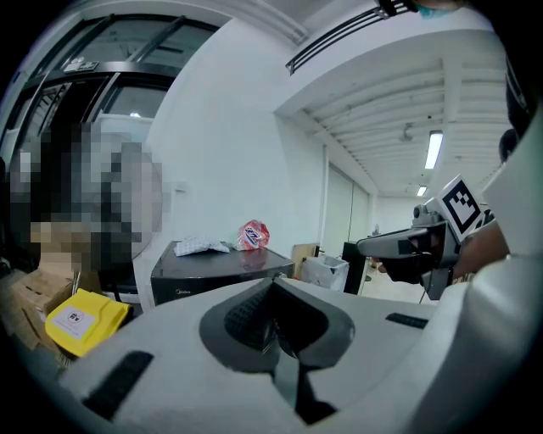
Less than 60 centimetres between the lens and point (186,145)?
No
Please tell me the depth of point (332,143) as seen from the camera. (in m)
2.131 metres
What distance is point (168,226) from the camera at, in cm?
88.3 centimetres
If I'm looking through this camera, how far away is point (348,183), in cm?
304.5 centimetres
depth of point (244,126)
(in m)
1.212 metres
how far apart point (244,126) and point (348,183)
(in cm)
295.9 centimetres
